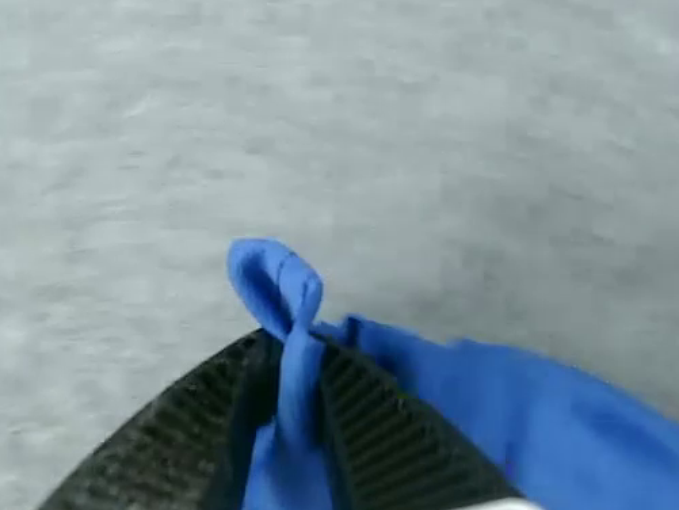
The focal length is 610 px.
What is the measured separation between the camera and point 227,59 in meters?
0.244

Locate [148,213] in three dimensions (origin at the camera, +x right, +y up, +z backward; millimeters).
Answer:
(-77, 17, -246)

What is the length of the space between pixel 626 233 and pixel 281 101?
134 millimetres

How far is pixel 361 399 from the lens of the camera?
0.364 feet

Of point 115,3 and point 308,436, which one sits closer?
point 308,436

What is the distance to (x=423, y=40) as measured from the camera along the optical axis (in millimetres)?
231

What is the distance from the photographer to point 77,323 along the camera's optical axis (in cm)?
24.6

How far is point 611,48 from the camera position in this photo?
0.219 m

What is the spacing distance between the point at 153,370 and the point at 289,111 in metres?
0.114

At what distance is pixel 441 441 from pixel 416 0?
184 millimetres

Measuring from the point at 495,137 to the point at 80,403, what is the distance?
0.621 feet

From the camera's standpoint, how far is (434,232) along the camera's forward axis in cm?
22.6

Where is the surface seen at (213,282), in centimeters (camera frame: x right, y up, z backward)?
(-4.9, -1.1, -23.9)

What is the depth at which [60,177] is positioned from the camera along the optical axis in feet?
0.830

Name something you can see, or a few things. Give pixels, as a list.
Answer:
- blue shirt (285,315)

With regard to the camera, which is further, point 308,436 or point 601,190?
point 601,190

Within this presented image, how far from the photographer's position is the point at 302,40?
9.40 inches

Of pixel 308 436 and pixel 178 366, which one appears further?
pixel 178 366
